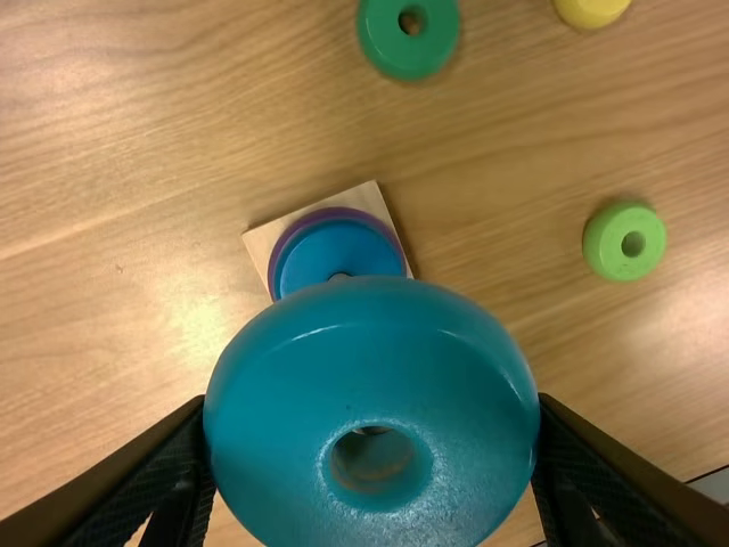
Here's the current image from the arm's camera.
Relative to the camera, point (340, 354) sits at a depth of 73 mm.
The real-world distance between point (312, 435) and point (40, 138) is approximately 261 mm.
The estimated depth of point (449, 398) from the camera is 74 mm.
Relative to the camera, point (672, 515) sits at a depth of 53 mm.
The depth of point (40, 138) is 243 mm.
